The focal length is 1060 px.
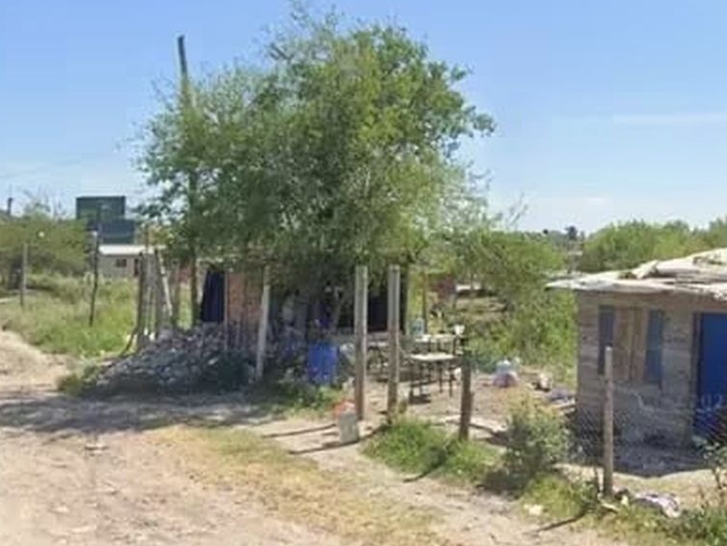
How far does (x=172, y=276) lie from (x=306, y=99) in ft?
20.1

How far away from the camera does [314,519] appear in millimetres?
9333

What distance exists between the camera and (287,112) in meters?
17.3

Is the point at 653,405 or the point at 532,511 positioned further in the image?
the point at 653,405

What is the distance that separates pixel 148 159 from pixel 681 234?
34.0 m

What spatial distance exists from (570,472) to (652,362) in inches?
148

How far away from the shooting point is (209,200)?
17.4m

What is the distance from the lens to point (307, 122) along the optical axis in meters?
16.9

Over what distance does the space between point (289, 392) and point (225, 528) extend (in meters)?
7.46

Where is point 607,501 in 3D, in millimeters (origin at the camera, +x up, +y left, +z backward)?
(-2012, -2146, -9373)

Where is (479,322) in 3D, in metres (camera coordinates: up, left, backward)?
(-1.11, -2.65, -24.16)

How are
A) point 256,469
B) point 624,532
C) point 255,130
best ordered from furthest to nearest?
1. point 255,130
2. point 256,469
3. point 624,532

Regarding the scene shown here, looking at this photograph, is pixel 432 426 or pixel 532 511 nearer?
pixel 532 511

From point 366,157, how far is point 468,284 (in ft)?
23.6

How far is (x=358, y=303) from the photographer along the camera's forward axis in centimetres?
1423

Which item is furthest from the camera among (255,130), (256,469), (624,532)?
(255,130)

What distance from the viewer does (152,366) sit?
1837cm

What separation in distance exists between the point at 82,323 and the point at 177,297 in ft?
21.7

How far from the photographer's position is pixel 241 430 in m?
13.8

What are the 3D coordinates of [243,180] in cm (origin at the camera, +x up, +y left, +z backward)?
(148, 192, -1690)

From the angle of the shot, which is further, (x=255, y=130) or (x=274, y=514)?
(x=255, y=130)

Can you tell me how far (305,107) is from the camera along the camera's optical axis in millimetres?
17122

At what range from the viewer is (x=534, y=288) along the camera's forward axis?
77.1ft
